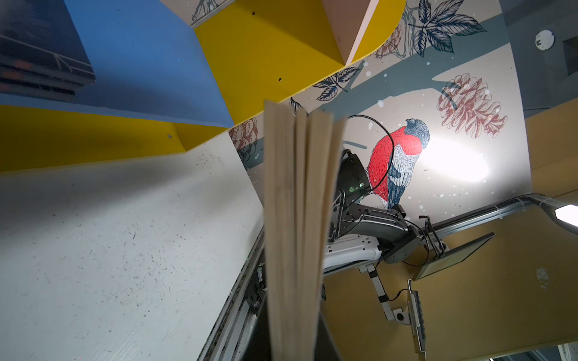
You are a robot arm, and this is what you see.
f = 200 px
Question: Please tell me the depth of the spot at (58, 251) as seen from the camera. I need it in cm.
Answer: 22 cm

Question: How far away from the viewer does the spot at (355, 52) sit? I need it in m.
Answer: 0.34 m

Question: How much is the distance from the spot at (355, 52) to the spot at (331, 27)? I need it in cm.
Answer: 8 cm

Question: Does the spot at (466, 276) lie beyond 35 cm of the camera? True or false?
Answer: true

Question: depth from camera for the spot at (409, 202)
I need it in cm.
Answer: 79 cm

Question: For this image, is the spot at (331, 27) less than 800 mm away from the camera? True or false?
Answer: true

